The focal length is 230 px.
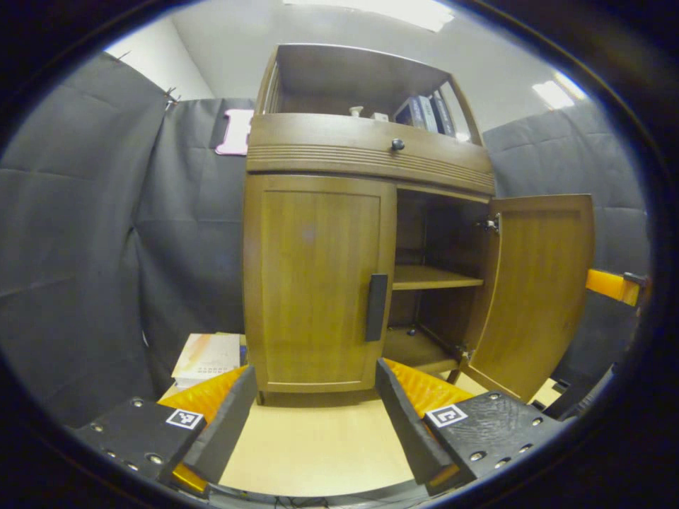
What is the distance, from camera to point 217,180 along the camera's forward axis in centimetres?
24.1

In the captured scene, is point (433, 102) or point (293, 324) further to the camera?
point (433, 102)

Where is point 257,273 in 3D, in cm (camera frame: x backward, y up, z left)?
(-11.5, -1.1, 4.3)

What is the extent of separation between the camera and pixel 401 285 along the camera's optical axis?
0.134 m

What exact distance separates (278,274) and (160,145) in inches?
11.39

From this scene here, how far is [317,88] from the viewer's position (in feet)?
0.604

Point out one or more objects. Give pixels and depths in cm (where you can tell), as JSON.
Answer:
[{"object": "dark upright handle", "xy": [376, 307], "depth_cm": 12.3}, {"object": "desk", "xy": [313, 452]}, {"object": "shelf", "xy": [430, 277]}, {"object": "shoe cabinet", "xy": [356, 152], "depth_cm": 11.7}]

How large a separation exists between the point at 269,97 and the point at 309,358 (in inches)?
8.35

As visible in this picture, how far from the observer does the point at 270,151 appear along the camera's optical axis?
0.109 metres

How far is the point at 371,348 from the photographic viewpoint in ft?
0.435

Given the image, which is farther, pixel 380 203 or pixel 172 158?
pixel 172 158

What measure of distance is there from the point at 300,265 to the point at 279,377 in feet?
0.288

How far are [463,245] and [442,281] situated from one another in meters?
0.063

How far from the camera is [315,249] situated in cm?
11.9

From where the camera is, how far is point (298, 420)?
12.5 cm

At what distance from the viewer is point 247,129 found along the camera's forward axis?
25.1 centimetres

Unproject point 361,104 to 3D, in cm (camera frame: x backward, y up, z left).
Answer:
(-20.9, 19.8, -3.2)

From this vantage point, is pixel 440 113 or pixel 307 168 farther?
pixel 440 113
